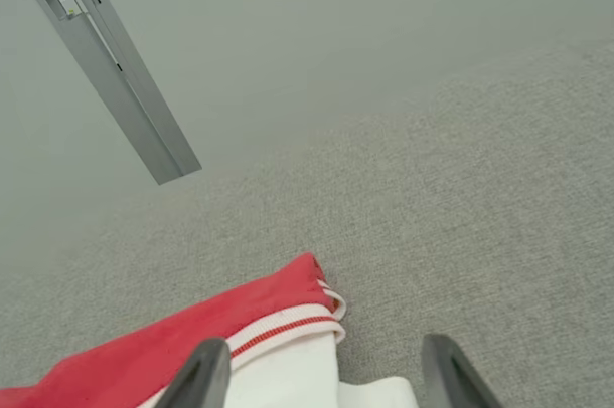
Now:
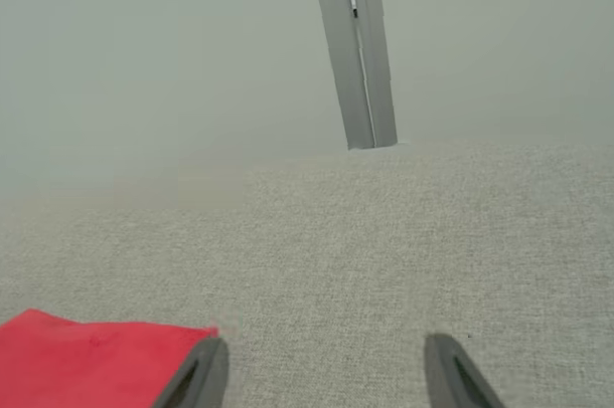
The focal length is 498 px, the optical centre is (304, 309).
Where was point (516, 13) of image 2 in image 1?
[261, 32]
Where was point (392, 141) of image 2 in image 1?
[196, 167]
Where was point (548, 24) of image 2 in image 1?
[292, 35]
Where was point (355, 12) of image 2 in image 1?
[119, 67]
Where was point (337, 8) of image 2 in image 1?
[98, 64]
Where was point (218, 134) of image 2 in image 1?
[32, 209]
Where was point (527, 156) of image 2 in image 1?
[244, 176]
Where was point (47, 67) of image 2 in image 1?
out of view
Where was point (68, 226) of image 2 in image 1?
out of view
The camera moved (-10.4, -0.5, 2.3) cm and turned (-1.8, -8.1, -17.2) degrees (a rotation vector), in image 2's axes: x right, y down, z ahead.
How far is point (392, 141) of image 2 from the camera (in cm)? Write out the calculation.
In image 1: (196, 167)
Lens distortion: small
Corrected for the turn = (196, 167) rotated by (1.8, 8.1, 17.2) degrees = (315, 137)
Parallax in x = 315 − 392 = -77 px
Pixels from centre = 315 − 304 = 11 px
Depth = (focal length × move right − pixels from centre × move ahead) / parallax = (498 × (-10.4) − 11 × 2.3) / (-77) = (-5179.2 − 25.3) / (-77) = -5204.5 / (-77) = 67.6 cm
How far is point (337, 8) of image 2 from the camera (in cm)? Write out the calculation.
In image 1: (98, 64)
Lens distortion: small
Corrected for the turn = (98, 64) rotated by (1.8, 8.1, 17.2) degrees = (253, 15)
Parallax in x = 253 − 337 = -84 px
Pixels from centre = 253 − 304 = -51 px
Depth = (focal length × move right − pixels from centre × move ahead) / parallax = (498 × (-10.4) − (-51) × 2.3) / (-84) = (-5179.2 − (-117.3)) / (-84) = -5061.9 / (-84) = 60.3 cm
